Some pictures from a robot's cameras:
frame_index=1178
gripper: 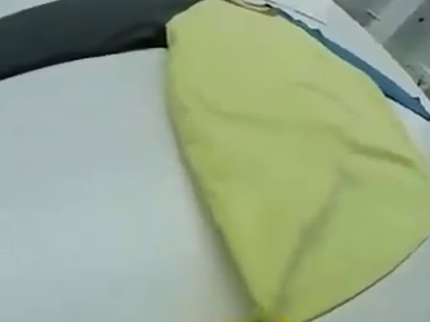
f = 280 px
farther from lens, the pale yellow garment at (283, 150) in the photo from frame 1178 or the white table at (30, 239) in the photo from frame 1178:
the pale yellow garment
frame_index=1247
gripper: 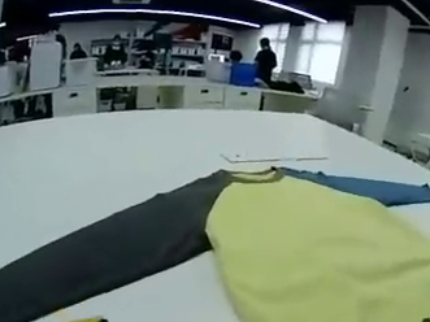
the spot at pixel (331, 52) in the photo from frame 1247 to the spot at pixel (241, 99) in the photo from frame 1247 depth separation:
282.9 centimeters
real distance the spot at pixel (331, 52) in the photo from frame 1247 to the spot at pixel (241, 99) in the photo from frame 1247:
410.7 centimeters
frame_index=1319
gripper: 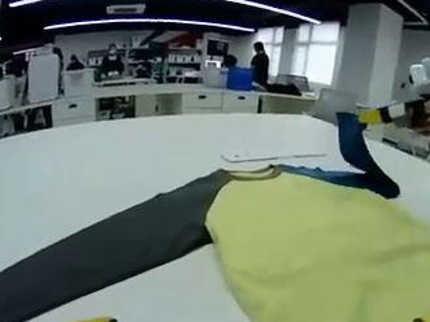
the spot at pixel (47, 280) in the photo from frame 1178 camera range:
9.3 centimeters
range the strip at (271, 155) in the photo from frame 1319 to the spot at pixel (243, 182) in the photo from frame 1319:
21.1 centimeters
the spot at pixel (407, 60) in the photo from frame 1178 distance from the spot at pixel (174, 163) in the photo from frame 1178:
543.6 centimeters
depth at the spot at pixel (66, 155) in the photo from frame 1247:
57.3 centimeters
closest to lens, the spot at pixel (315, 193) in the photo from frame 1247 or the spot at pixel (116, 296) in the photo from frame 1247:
the spot at pixel (116, 296) in the photo from frame 1247
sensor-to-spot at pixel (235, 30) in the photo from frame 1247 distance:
702.1 centimeters
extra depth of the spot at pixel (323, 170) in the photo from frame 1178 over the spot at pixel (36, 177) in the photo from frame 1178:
7.7 centimeters
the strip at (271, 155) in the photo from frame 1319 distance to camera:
66.6 centimeters
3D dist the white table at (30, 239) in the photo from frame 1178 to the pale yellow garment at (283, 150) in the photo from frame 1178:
16.8 centimeters
